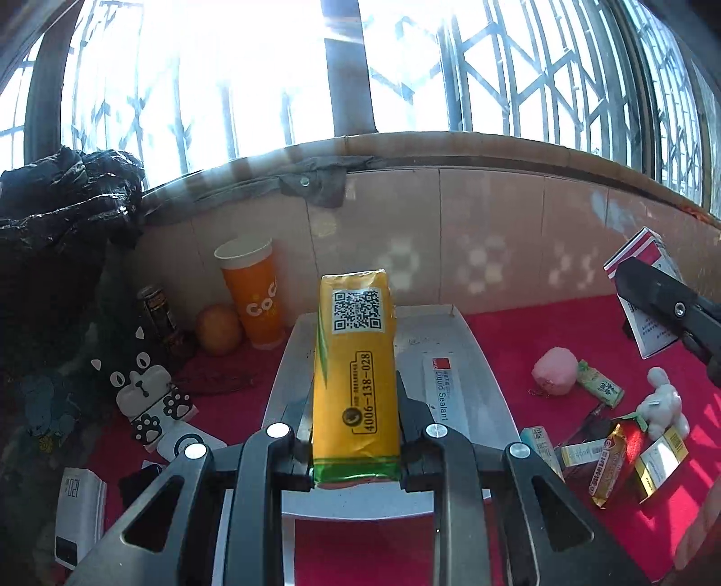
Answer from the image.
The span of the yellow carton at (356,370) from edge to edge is 2.5 centimetres.
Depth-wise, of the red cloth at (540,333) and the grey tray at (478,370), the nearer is the grey tray.
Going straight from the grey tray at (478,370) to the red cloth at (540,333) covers 18.7 centimetres.
